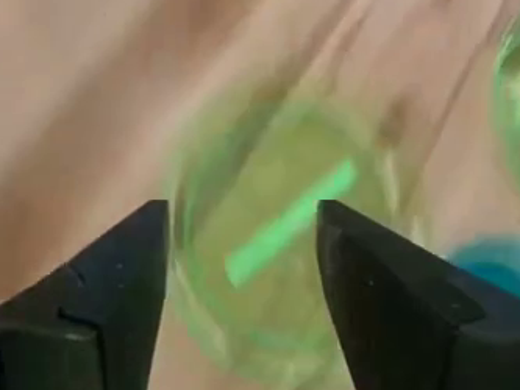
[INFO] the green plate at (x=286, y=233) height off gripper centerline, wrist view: down 3.2 inches
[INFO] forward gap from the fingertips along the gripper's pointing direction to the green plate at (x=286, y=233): 5.2 inches
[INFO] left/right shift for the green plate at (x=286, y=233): right 1.3 inches
